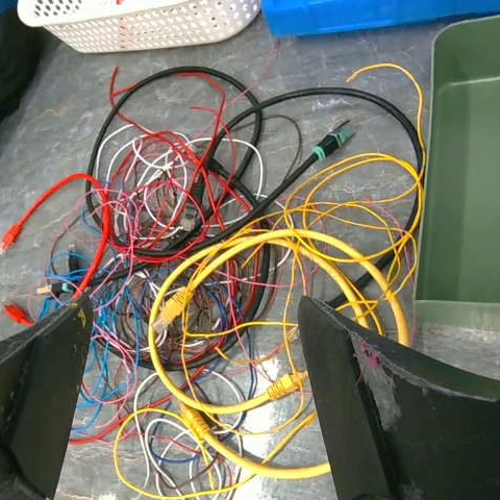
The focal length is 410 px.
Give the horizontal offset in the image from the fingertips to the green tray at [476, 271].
188 mm right or so.
